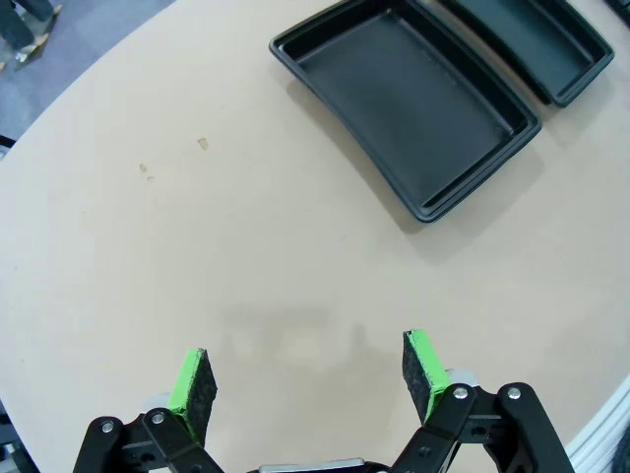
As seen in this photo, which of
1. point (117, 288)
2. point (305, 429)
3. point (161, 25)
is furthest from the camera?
point (161, 25)

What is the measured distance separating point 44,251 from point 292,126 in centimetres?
26.1

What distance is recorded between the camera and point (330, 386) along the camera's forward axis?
0.24 meters

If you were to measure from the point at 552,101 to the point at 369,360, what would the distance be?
25.4cm

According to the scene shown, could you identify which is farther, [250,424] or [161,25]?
[161,25]

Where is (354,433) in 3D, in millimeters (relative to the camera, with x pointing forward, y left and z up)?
(235, -31, -141)

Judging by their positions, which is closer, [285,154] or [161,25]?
[285,154]

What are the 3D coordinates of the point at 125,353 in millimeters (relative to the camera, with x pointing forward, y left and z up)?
(254, 153, -92)

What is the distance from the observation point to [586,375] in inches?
8.82

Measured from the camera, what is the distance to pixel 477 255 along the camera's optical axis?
24.7 cm

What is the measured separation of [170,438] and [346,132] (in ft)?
0.79

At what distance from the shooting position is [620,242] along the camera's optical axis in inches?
9.33

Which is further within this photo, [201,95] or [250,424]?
[201,95]

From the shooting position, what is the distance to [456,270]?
24.7cm

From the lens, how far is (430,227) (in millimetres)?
253

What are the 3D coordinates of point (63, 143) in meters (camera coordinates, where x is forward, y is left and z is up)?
(0.288, 0.252, 0.098)

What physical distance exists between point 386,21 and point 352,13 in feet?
0.12

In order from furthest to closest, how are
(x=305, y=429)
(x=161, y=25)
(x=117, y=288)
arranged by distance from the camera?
(x=161, y=25)
(x=117, y=288)
(x=305, y=429)

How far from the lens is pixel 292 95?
0.28 m

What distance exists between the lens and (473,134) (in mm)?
258

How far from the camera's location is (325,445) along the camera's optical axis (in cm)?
23.4

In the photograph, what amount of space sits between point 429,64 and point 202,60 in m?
0.20

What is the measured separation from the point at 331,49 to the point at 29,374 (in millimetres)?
423
